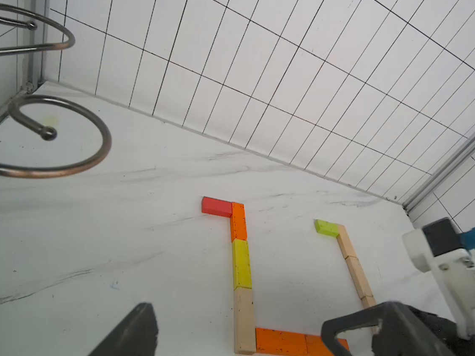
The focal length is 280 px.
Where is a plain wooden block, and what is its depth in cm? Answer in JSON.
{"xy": [244, 297], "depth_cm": 46.3}
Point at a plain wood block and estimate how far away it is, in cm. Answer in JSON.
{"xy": [356, 273], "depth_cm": 63.5}
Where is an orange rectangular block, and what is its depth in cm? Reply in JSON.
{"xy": [280, 343], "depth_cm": 44.1}
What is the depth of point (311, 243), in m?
0.654
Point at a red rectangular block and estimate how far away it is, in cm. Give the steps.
Location: (213, 206)
Opposite edges: (201, 204), (231, 210)
Span in pixels = √((231 - 201)² + (210 - 204)²) = 31 px
Real span ≈ 6.2 cm
Distance = focal length × real span / span in pixels = 280 × 6.2 / 31 = 56.0 cm
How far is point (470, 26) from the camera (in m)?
0.688
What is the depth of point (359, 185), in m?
0.968
